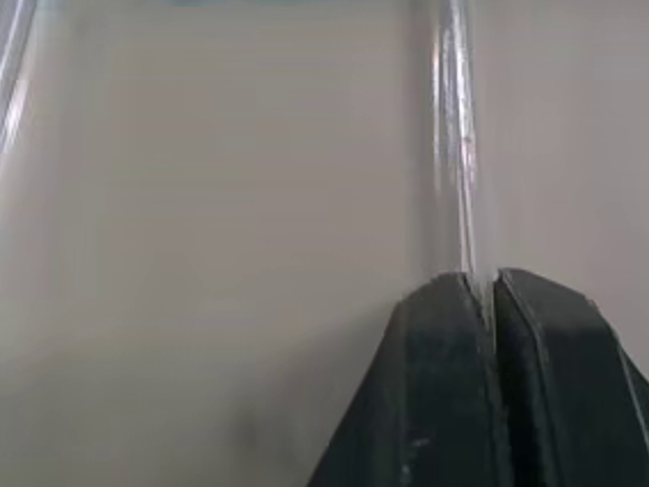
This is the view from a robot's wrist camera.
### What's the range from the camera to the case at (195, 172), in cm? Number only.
11.2

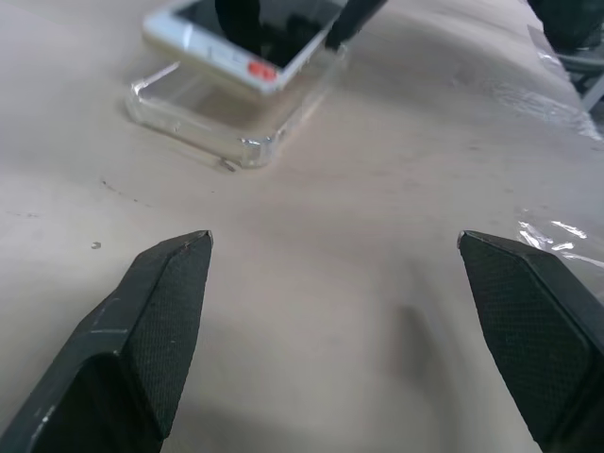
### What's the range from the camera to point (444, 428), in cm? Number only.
8.9

